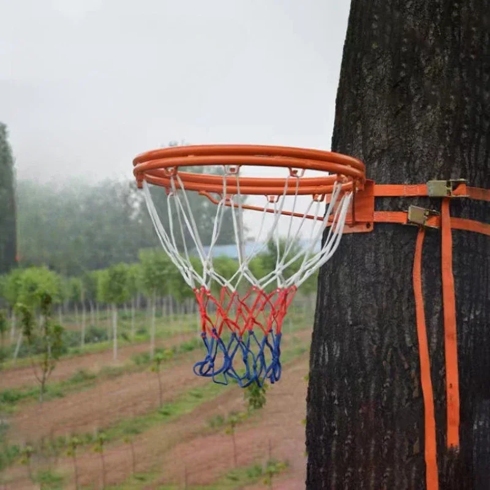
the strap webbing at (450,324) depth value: 207.5 cm
